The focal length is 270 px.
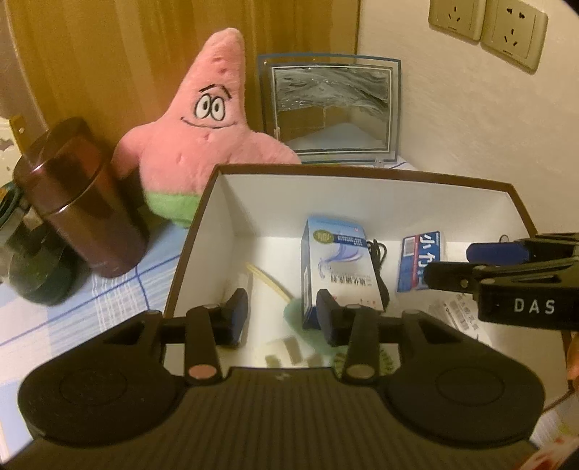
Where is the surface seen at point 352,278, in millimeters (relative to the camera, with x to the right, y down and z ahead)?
(63, 44, 234)

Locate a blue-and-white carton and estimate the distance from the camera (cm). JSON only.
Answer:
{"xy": [336, 260], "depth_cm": 24.7}

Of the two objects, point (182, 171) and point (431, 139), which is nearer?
point (182, 171)

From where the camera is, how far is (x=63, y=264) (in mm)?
274

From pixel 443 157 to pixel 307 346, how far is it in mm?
348

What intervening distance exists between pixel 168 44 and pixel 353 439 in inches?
14.60

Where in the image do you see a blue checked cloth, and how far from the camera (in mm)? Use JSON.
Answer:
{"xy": [108, 300], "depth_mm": 289}

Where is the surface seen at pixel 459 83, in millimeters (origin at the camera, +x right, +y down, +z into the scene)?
(248, -204, 275)

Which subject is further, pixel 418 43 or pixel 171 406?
pixel 418 43

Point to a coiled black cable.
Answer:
[378, 267]

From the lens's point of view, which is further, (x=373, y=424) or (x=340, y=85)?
(x=340, y=85)

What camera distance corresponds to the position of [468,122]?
295 mm

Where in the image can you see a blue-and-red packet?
(419, 260)

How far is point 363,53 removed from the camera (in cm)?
39.5

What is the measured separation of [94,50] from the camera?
199 millimetres

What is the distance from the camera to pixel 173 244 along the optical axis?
13.40 inches

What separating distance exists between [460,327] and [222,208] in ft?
0.927

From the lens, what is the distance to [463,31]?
21.8 centimetres

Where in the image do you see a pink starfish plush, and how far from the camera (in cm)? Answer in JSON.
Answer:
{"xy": [203, 119], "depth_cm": 26.9}

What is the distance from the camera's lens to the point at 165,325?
0.086m

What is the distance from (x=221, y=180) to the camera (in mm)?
265

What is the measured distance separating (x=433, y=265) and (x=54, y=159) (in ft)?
1.105

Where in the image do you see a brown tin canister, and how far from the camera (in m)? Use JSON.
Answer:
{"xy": [79, 202], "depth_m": 0.228}
